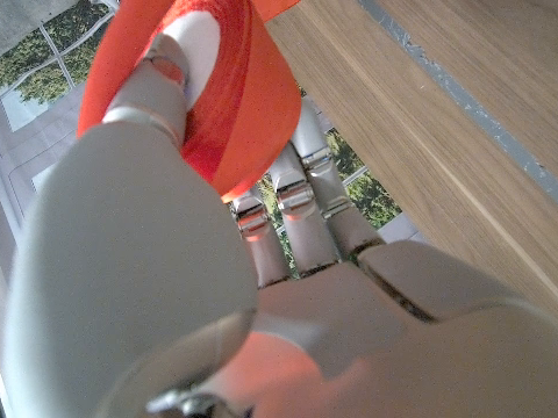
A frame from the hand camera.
> camera to the surface at (48, 112) distance pls
Answer in centimeters.
60.9 centimeters
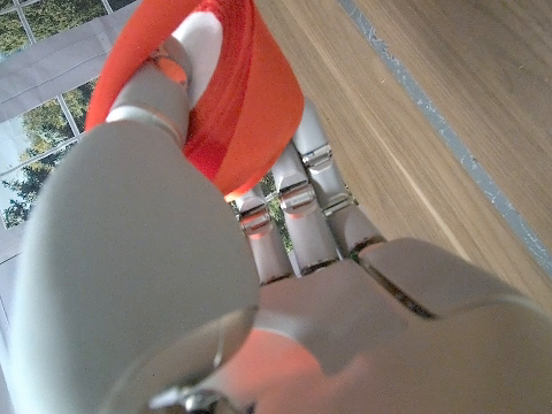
> camera to the surface at (13, 277) distance pls
Answer in centimeters.
43.3 centimeters
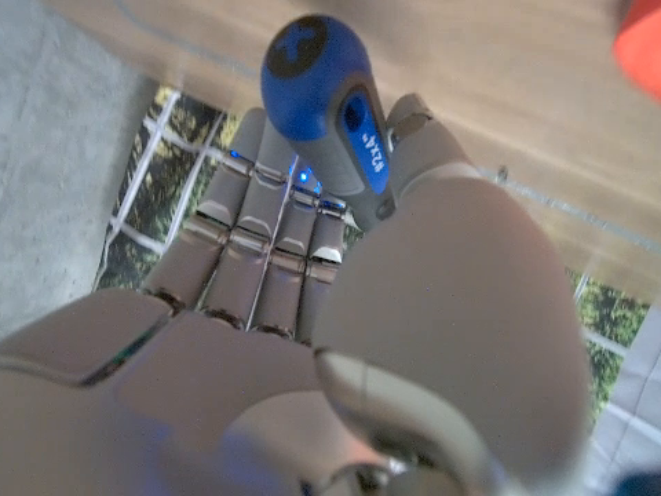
> camera to the surface at (467, 132) distance pls
Answer in centimeters.
25.1 centimeters
